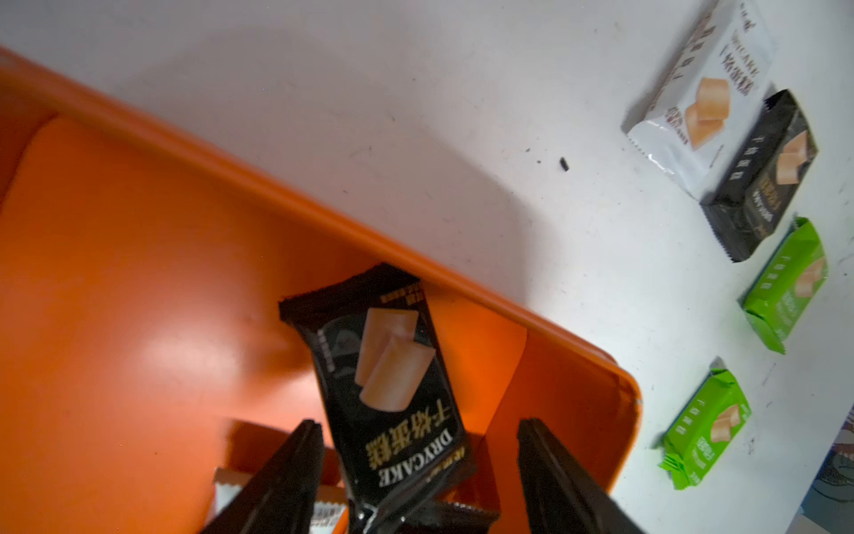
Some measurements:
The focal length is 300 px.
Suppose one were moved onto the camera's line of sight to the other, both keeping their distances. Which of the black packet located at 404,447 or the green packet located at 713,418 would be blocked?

The green packet

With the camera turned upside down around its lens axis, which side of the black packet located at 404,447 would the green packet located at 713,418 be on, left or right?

Left

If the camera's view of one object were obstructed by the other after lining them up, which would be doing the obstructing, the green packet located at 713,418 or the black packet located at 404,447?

The black packet

